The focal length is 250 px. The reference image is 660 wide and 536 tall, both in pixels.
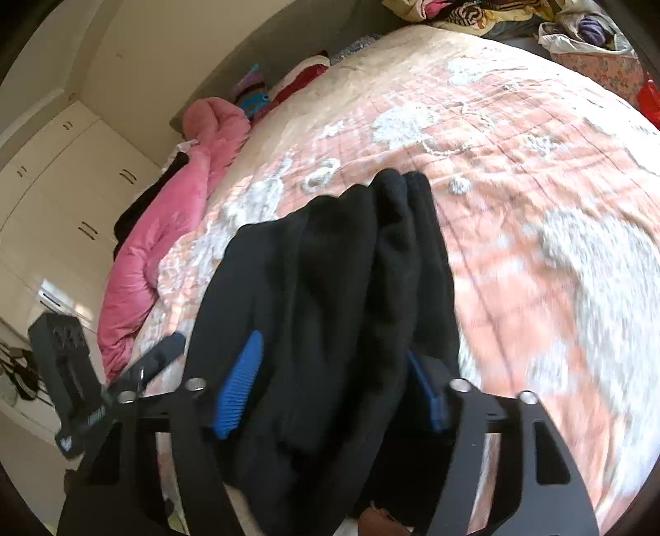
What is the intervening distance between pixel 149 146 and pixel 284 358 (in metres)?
3.109

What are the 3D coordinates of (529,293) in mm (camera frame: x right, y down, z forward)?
(107, 12, 103)

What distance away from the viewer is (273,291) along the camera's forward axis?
0.527ft

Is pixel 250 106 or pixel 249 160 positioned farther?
pixel 250 106

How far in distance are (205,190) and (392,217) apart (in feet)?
2.661

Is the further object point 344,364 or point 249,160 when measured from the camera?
point 249,160

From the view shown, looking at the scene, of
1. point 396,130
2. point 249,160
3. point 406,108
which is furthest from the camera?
point 249,160

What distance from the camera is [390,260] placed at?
0.130 metres

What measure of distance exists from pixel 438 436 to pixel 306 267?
0.392 ft

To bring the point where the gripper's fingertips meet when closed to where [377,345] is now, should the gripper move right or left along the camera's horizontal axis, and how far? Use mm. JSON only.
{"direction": "right", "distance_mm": 21}

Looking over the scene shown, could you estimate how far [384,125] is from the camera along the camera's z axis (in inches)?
12.02

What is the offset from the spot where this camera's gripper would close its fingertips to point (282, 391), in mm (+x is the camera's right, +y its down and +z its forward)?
(-23, 22, -17)

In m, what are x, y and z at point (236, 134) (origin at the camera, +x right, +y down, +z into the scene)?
(-0.497, -0.750, 1.180)

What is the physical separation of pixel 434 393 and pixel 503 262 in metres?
0.097

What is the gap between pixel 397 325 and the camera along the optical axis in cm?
11.1

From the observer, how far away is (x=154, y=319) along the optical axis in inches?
19.69

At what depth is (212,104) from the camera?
1390mm

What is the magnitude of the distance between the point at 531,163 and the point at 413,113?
19.7 cm

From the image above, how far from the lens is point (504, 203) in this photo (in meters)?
0.138

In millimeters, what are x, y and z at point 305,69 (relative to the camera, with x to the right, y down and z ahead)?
(-138, -1242, 1189)

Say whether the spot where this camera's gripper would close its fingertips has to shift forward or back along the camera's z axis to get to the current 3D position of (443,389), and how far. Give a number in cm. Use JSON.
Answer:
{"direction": "back", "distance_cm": 5.9}

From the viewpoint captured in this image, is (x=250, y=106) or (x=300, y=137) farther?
(x=250, y=106)

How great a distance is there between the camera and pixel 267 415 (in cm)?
10.4

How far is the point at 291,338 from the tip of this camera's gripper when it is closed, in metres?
0.021

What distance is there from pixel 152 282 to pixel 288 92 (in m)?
1.328

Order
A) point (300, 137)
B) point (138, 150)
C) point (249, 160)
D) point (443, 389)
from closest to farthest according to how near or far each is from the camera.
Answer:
point (443, 389) → point (300, 137) → point (249, 160) → point (138, 150)

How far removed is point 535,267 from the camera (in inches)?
4.19
